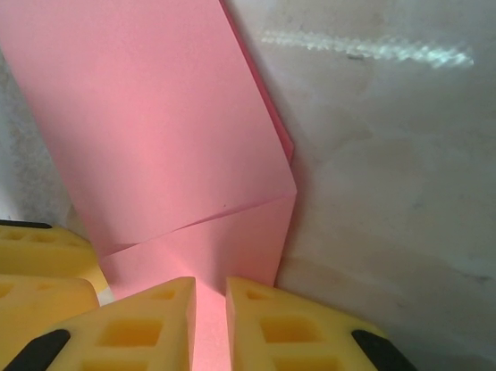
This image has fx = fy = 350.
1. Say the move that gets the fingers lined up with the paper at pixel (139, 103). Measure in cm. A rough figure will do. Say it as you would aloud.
left: two centimetres / up: four centimetres
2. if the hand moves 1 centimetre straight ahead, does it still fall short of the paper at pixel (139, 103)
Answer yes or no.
yes
